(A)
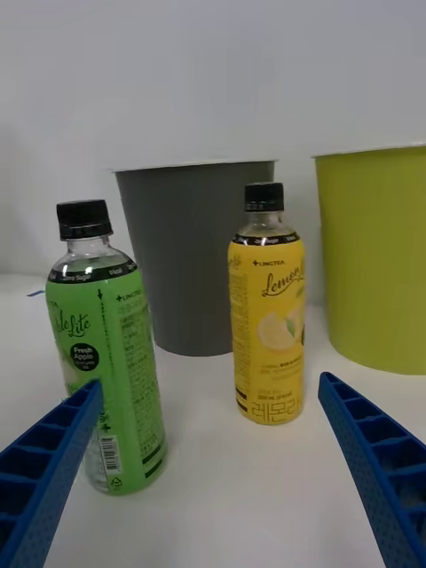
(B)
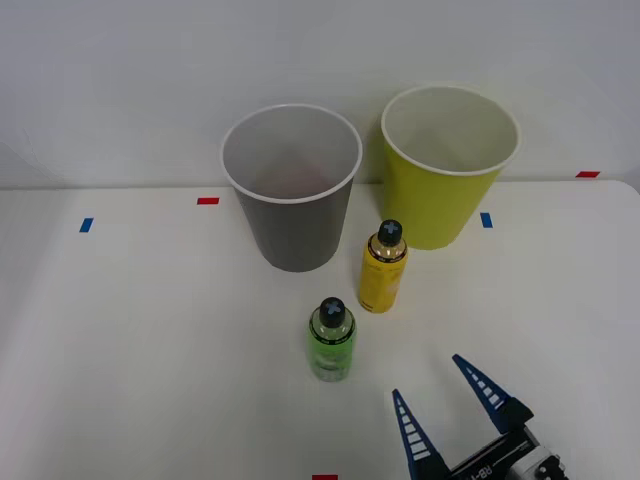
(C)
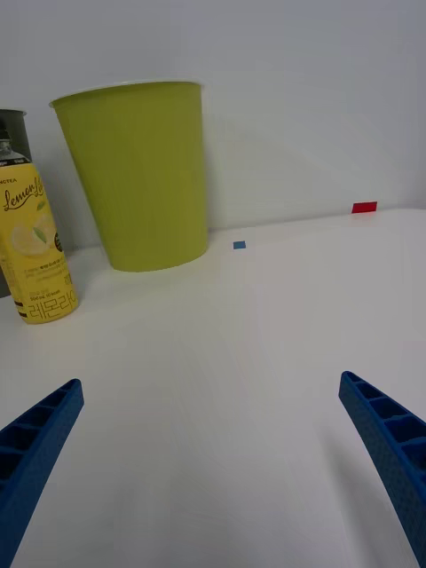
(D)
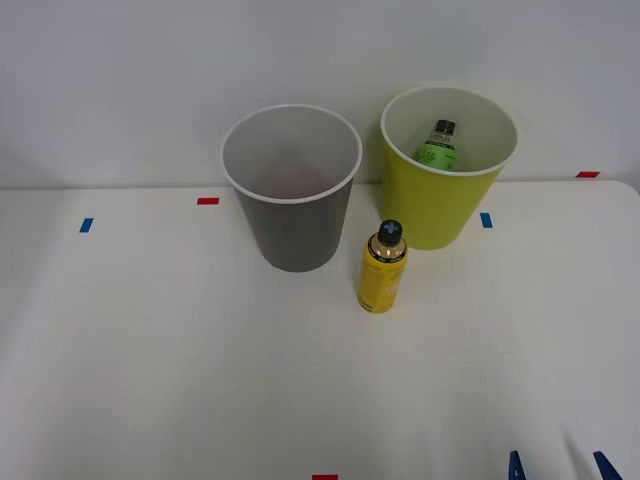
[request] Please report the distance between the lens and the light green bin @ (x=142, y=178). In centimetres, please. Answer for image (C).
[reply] 43.3 cm
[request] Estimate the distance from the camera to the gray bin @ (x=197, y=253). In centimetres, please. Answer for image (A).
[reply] 38.1 cm
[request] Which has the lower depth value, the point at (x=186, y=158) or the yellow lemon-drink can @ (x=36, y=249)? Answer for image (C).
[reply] The yellow lemon-drink can @ (x=36, y=249)
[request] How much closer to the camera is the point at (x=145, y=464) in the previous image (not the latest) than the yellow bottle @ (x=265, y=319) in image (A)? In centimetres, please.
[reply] 7.8 cm
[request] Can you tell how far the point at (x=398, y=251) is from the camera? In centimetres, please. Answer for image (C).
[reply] 44.2 cm
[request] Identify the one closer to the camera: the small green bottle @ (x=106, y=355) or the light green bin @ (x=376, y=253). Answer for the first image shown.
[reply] The small green bottle
